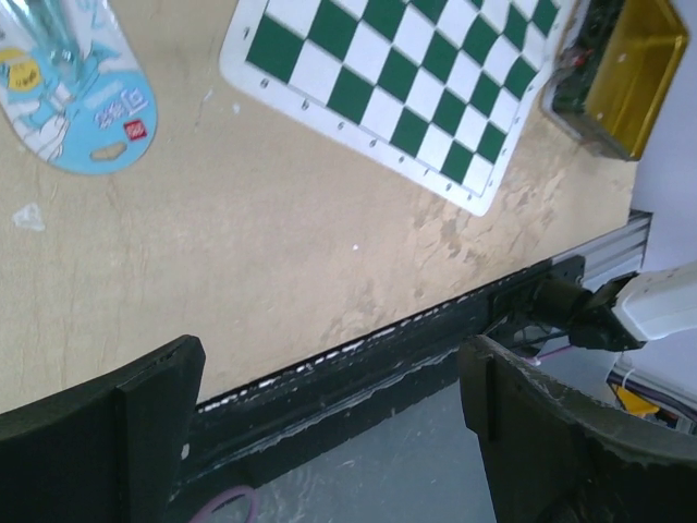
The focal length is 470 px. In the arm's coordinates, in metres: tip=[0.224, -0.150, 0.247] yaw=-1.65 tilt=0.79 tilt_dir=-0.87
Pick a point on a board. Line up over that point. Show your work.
Board: pixel (413, 76)
Where the gripper would land: (154, 220)
Offset right in the picture: about 0.232 m
Offset up in the picture: about 0.107 m
Picture right, in the arm's axes = (cos(yaw), sin(yaw)) = (cos(-1.65), sin(-1.65)) = (-0.079, -0.997)
Picture up, in the arm's axes = (-sin(yaw), cos(yaw)) = (0.997, -0.079)
Move = offset right * picture right + offset up * picture up = 0.232 * (-0.079, -0.997) + 0.107 * (0.997, -0.079) = (0.088, -0.240) m
Target = tip + move = (0.224, -0.150) + (0.088, -0.240) = (0.312, -0.390) m
Length of the move = sqrt(0.088^2 + (-0.240)^2) = 0.256 m
Lined up to begin with (within 0.02 m)? 0.256 >= 0.02, so no
